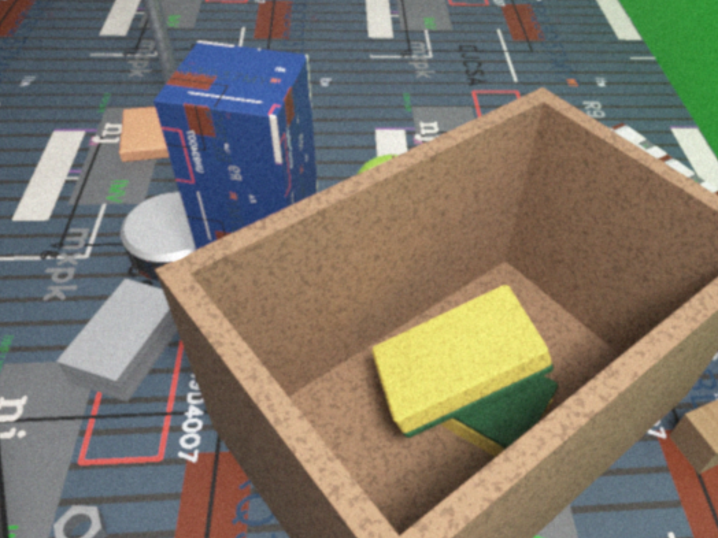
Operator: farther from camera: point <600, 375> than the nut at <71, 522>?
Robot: No.
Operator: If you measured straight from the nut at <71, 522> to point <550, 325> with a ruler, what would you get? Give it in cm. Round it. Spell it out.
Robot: Thirty-eight centimetres.
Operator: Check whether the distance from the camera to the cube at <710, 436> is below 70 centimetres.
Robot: Yes.
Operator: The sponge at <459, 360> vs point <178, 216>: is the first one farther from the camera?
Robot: No.
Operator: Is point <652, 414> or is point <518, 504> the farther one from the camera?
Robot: Point <652, 414>.
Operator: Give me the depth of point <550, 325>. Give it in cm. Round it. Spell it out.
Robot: Fifty-three centimetres.
